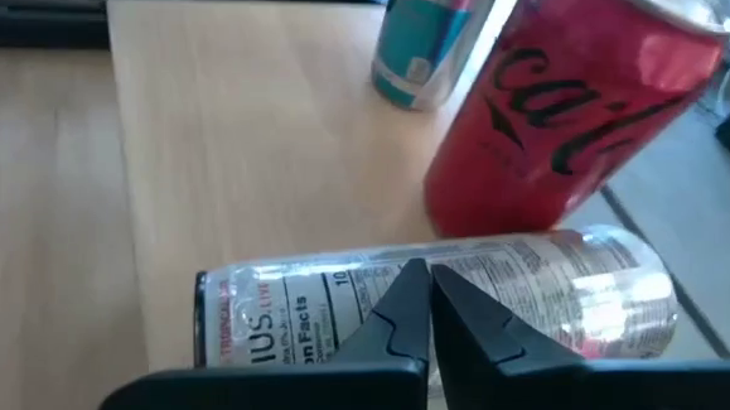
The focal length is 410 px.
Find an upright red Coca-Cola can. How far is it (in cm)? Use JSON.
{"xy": [574, 114], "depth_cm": 12.0}
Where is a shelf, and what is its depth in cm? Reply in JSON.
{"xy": [240, 145], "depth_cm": 19.4}
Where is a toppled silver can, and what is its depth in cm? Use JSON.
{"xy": [511, 281], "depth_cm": 12.2}
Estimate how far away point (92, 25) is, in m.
0.250
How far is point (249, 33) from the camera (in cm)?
24.2
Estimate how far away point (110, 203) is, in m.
0.206
